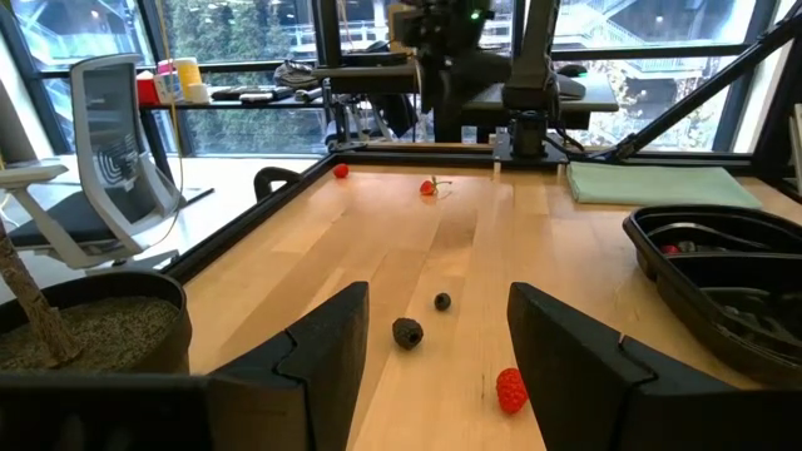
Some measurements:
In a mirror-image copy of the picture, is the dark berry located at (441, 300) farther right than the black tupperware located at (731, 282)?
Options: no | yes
yes
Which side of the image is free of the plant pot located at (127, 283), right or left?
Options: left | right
right
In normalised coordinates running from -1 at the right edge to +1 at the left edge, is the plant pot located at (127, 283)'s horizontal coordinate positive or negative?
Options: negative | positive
positive
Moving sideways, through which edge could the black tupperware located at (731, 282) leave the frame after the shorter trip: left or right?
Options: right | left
right
